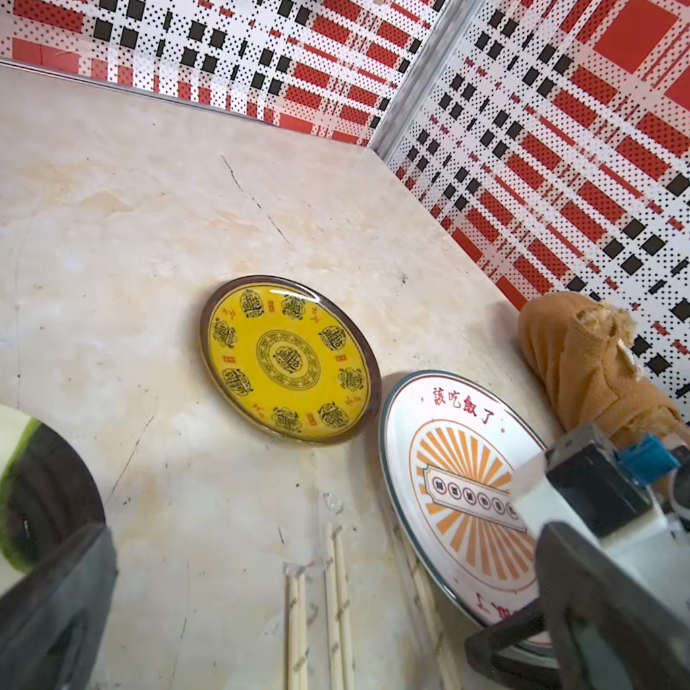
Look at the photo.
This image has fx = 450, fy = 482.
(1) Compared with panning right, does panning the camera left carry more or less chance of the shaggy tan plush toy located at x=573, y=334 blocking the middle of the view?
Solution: less
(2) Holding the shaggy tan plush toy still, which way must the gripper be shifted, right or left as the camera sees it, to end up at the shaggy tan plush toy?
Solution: right
